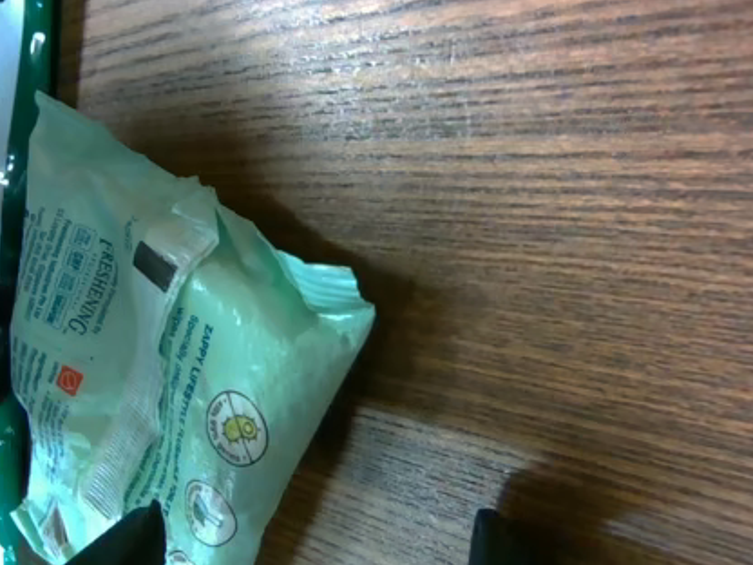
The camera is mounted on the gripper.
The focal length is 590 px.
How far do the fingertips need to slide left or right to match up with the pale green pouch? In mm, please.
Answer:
Left: 21 millimetres
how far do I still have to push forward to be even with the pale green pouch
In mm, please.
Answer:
Roughly 17 millimetres
